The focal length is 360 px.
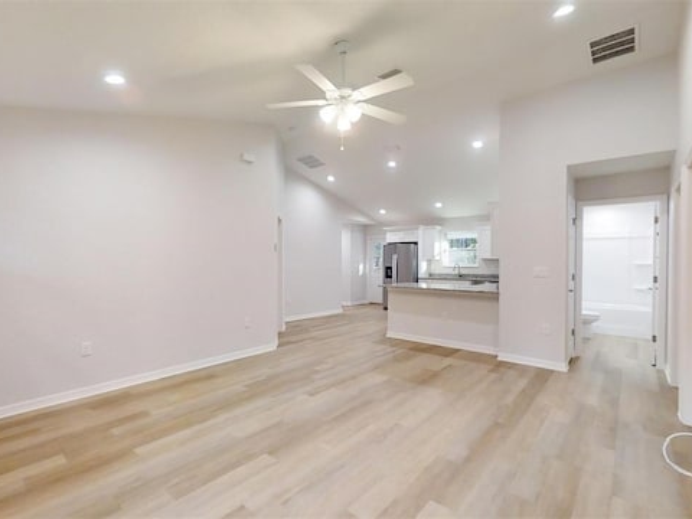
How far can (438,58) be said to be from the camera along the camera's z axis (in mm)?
3366

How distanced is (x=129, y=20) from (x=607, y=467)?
4108 millimetres

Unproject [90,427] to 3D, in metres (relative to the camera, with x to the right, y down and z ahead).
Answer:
(-2.02, 1.32, 2.77)

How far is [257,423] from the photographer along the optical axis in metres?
2.84

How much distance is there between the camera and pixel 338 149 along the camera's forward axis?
6.21 m

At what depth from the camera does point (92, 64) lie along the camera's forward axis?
103 inches

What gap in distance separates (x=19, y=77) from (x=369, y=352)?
4492 millimetres

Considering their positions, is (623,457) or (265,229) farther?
(265,229)

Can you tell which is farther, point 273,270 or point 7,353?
point 273,270

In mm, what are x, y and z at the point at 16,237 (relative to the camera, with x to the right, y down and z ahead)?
(-2853, -192, 3019)

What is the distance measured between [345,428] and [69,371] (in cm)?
268

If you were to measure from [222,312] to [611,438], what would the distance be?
13.1ft

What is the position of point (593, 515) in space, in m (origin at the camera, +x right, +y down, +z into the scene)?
(1.25, 1.29, 1.84)

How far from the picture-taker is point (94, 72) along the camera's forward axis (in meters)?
2.74

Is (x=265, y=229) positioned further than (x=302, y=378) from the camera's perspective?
Yes

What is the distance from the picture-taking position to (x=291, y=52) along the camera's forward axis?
2.95 meters

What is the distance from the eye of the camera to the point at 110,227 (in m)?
3.56

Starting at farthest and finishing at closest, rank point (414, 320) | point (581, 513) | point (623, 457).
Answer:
point (414, 320), point (623, 457), point (581, 513)

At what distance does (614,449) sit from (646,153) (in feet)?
9.32

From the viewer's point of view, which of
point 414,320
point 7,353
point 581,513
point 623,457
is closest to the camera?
point 581,513

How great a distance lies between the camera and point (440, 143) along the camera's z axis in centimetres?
557

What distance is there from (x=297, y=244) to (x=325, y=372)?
391 cm

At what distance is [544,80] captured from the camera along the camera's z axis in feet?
12.8
